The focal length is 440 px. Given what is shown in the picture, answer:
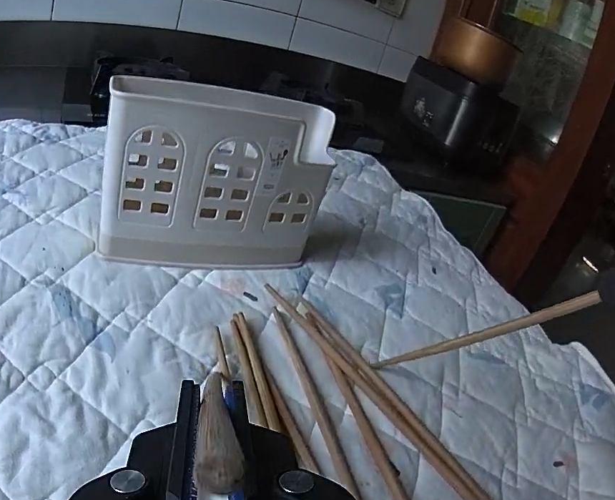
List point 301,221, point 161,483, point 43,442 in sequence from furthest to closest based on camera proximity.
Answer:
point 301,221 > point 43,442 > point 161,483

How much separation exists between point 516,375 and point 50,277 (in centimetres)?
44.5

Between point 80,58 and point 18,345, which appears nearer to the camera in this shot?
point 18,345

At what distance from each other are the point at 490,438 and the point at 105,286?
33.6 centimetres

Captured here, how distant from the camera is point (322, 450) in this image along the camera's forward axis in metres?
0.263

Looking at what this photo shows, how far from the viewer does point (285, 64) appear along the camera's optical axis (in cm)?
120.0

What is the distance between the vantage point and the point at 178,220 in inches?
13.71

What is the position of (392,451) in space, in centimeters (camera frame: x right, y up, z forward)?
(6.4, -13.5, 28.0)

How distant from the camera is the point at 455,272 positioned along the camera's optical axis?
21.44 inches

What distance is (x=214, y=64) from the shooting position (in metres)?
1.108

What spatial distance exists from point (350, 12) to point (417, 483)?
1290 mm

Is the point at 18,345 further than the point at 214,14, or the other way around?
the point at 214,14

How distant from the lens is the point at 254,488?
0.070 meters

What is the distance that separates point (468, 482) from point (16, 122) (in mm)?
676

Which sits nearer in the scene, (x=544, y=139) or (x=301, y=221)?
(x=301, y=221)

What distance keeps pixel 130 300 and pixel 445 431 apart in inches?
10.45

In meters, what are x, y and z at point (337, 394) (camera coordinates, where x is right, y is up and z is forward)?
(0.024, -0.103, 0.308)

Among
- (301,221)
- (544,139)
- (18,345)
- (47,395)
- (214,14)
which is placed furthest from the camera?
(544,139)

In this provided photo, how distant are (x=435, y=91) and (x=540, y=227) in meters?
0.459

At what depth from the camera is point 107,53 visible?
95.9cm

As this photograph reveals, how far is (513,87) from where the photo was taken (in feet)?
4.016

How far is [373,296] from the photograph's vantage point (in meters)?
0.434

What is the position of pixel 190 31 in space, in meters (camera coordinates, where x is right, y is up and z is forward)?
(-0.283, 0.587, 1.046)
